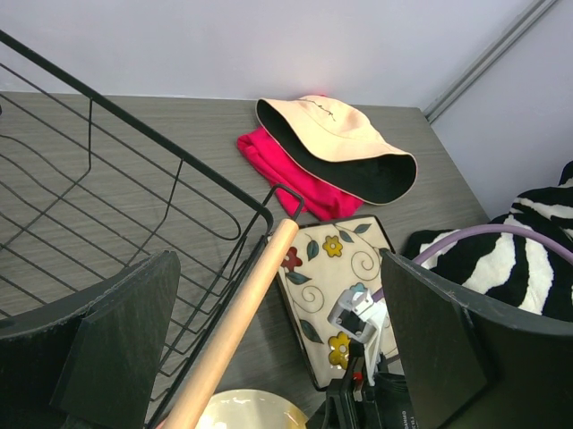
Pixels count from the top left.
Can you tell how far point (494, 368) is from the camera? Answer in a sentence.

Point (494, 368) is at a depth of 7.0 cm.

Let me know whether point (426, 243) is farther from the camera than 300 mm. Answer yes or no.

Yes

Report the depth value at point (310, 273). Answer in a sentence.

The depth of point (310, 273) is 48.6 cm.

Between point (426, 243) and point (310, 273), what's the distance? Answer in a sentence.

Taking depth into account, point (426, 243) and point (310, 273) are 25.8 cm apart.

